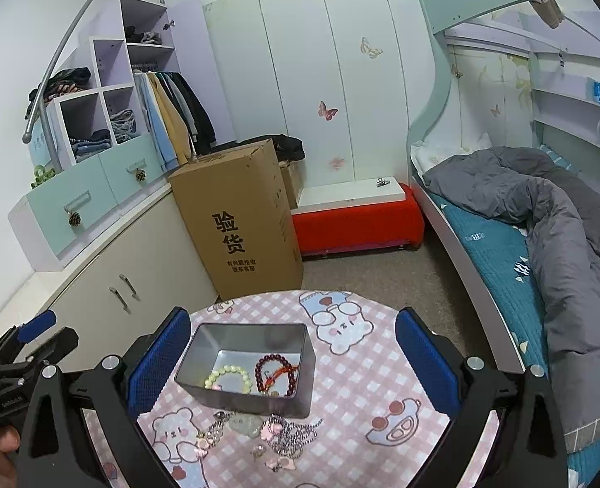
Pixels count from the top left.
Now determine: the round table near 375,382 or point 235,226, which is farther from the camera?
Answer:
Point 235,226
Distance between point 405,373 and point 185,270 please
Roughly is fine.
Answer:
Approximately 44 inches
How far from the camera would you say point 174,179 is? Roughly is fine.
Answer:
Approximately 40 inches
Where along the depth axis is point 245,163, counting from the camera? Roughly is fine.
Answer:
Approximately 37 inches
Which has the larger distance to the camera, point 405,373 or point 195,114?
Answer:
Point 195,114
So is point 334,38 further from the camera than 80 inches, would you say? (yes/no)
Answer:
No
